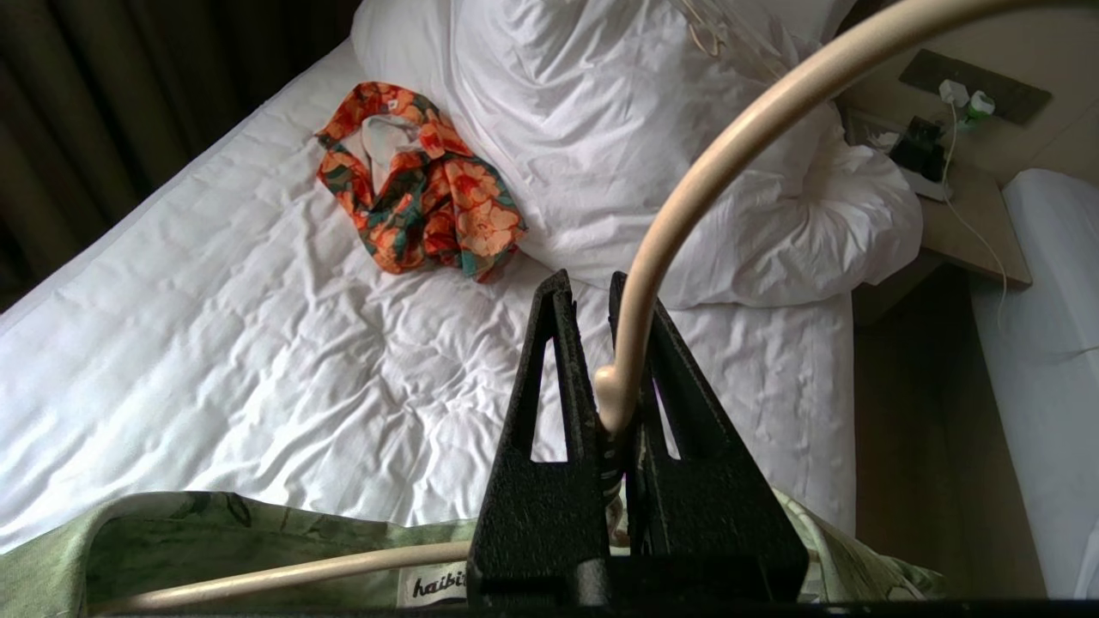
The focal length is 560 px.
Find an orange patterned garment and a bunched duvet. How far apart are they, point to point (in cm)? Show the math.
Orange patterned garment: pixel (421, 196), depth ≈ 82.9 cm
Bunched duvet: pixel (686, 128), depth ≈ 79.3 cm
Difference in the image plane ≈ 39.8 cm
Depth difference = 82.9 - 79.3 = 3.6 cm
Total distance = √(difference in the image plane² + depth difference²) = √(39.8² + 3.6²) = 40.0 cm
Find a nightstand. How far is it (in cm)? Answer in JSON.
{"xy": [962, 232], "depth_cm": 136.8}
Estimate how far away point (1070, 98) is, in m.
1.379
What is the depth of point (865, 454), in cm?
159.0
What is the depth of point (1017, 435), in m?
1.190
